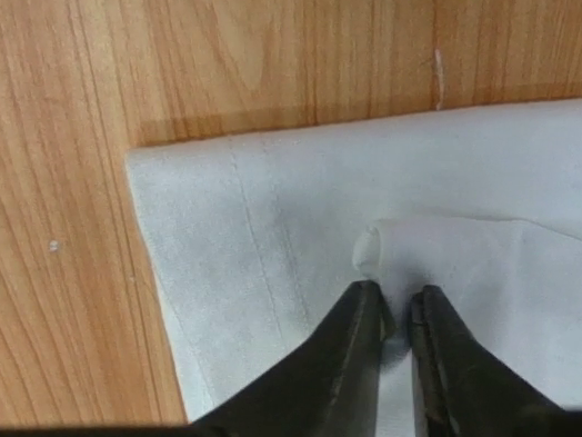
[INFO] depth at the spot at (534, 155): 14 cm
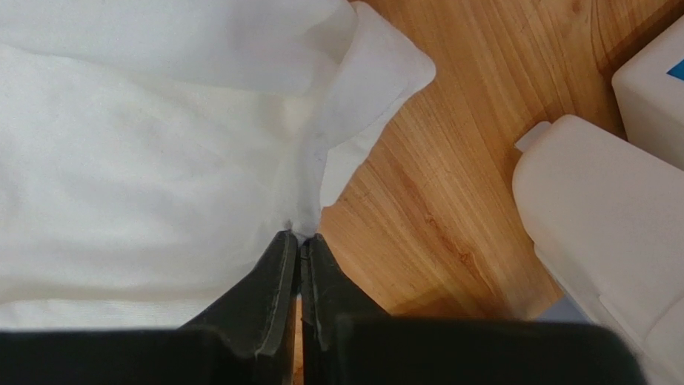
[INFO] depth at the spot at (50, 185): 16 cm
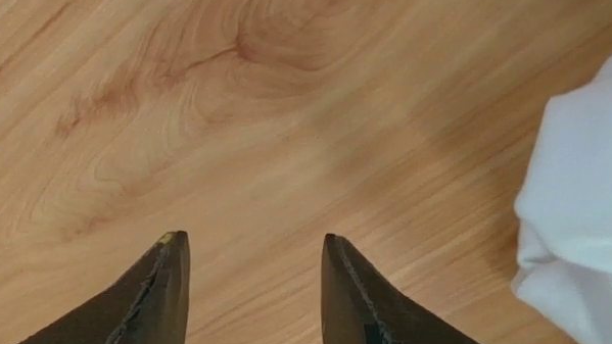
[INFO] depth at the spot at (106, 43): 25 cm
